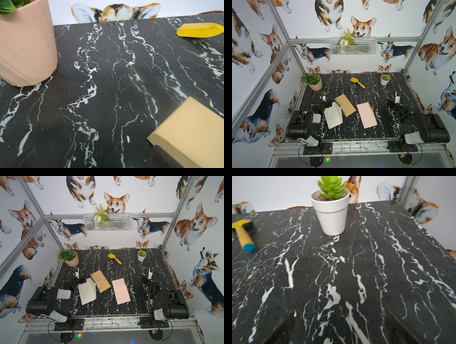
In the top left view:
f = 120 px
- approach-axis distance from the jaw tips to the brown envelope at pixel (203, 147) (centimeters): 3.5
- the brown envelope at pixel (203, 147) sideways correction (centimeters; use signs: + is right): 13.5
